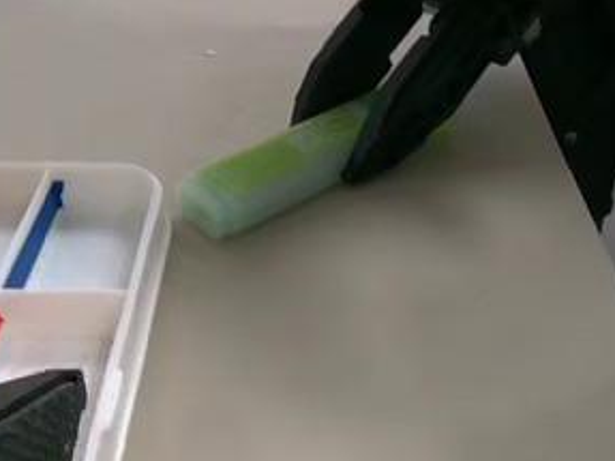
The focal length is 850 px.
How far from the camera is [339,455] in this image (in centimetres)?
19.3

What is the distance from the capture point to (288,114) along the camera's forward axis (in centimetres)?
31.0

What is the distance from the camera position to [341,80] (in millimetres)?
297

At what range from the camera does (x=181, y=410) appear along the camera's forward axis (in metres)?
0.203

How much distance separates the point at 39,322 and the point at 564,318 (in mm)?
142

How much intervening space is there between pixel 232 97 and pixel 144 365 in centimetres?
13.3

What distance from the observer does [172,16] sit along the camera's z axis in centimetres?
37.1

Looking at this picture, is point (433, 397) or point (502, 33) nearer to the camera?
point (433, 397)

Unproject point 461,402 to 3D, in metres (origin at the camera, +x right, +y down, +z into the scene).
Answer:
(0.039, 0.043, 0.208)

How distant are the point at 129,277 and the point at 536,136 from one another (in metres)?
0.154

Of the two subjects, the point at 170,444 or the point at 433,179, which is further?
the point at 433,179

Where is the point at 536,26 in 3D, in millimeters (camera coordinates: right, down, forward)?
(72, -63, 275)

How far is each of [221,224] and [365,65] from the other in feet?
0.277

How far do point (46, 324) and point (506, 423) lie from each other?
12.2 cm

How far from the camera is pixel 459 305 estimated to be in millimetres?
236

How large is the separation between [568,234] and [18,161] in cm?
17.7

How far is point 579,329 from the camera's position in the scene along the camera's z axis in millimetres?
229

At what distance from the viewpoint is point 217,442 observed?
0.196m

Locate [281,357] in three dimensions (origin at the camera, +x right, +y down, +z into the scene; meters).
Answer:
(-0.007, 0.033, 0.219)

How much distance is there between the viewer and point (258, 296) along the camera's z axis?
237 mm
